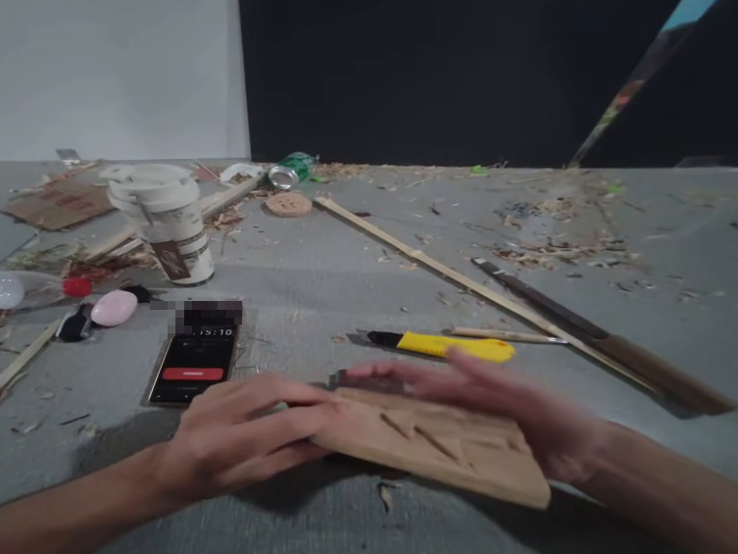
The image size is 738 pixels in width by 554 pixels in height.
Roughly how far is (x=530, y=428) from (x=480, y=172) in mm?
766

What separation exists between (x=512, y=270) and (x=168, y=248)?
1.559 feet

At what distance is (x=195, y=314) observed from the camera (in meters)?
0.35

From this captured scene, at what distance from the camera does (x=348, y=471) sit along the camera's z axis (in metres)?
0.24

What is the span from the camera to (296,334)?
353 millimetres

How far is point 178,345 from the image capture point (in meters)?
0.30

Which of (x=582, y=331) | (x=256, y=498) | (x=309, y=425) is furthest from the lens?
(x=582, y=331)

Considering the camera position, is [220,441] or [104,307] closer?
[220,441]

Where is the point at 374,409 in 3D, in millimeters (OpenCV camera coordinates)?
(4, 115, 200)

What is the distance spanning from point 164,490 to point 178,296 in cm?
28.8

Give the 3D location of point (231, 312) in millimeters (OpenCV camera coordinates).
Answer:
(-170, 59, 359)

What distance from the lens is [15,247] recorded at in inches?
15.00

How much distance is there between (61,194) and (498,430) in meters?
0.84

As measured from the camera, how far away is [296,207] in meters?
0.58

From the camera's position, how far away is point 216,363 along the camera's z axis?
0.942 ft

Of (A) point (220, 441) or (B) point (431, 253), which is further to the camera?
(B) point (431, 253)

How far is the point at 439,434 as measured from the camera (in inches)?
7.30

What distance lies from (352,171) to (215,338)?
625 millimetres

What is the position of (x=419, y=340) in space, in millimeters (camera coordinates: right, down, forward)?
(54, 93, 358)

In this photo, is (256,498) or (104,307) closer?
(256,498)

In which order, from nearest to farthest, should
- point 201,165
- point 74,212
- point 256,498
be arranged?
point 256,498, point 74,212, point 201,165

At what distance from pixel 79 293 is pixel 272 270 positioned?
255 mm

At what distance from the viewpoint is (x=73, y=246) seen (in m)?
0.41
